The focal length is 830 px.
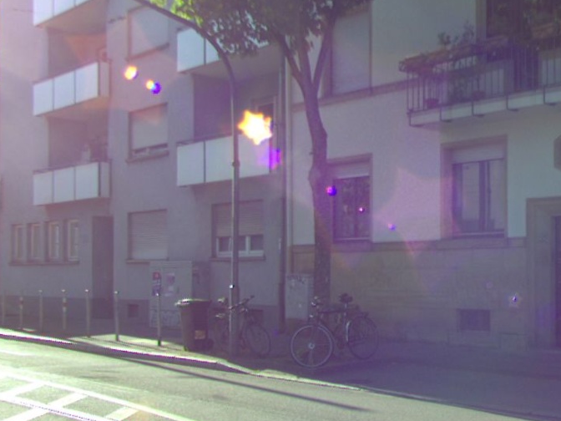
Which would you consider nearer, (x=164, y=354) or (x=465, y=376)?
(x=465, y=376)

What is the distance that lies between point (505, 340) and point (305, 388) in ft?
13.0

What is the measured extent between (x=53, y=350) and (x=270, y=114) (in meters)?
8.52

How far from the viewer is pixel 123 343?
19235 mm

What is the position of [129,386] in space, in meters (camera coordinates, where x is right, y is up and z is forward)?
(-2.06, -2.43, 12.35)

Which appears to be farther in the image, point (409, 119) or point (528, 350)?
point (409, 119)

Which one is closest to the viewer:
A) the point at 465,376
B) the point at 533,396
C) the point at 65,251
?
the point at 533,396

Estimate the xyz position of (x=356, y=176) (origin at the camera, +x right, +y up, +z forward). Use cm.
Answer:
(161, 69, 1752)

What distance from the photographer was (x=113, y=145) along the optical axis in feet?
84.8

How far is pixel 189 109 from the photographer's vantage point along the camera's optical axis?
22.6 metres

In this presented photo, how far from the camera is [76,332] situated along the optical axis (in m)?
23.7

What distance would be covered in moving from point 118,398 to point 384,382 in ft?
12.0

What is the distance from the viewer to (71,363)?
53.4 ft

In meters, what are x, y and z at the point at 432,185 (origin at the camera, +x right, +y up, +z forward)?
(2.85, 0.47, 15.47)

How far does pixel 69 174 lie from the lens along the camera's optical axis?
27111mm

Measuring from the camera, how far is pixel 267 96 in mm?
22044

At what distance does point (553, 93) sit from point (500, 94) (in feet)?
6.39

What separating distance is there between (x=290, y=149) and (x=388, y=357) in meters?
6.13

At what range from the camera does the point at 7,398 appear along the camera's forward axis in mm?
11110

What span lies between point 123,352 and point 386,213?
5843 mm

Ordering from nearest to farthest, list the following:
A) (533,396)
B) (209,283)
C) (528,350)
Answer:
(533,396) → (528,350) → (209,283)

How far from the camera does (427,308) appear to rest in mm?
15434

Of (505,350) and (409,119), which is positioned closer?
(505,350)
